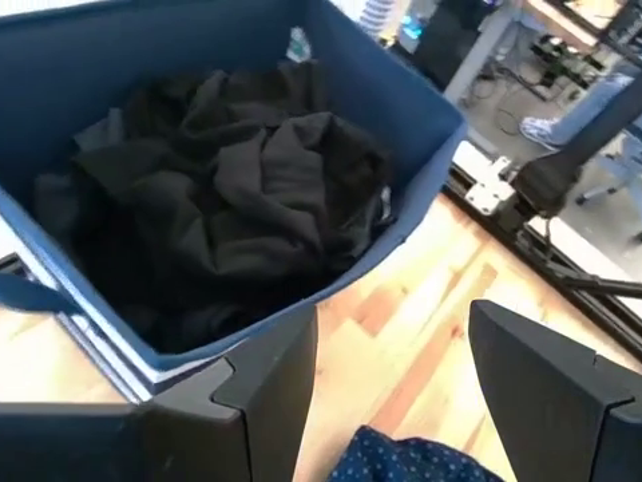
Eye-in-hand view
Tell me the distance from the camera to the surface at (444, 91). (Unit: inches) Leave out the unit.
104.7
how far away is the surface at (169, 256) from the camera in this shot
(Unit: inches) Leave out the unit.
14.0
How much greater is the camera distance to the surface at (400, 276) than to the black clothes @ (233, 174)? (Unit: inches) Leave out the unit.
10.9
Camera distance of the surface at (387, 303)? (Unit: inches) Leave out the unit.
23.9
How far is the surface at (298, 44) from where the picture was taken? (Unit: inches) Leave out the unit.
19.3
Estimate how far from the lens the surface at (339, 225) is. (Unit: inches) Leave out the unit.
15.6
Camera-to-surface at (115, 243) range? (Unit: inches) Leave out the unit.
15.1
